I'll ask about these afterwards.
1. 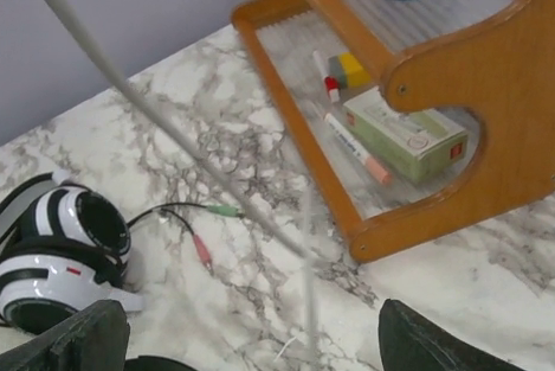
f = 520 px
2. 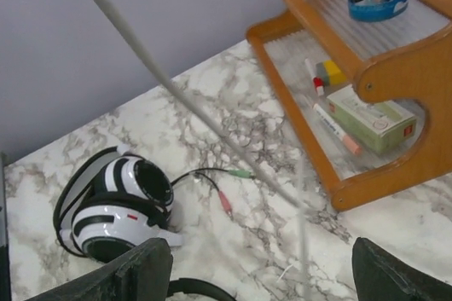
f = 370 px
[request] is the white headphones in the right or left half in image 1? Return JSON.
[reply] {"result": "left"}
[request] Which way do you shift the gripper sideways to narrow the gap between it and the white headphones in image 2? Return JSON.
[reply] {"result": "left"}
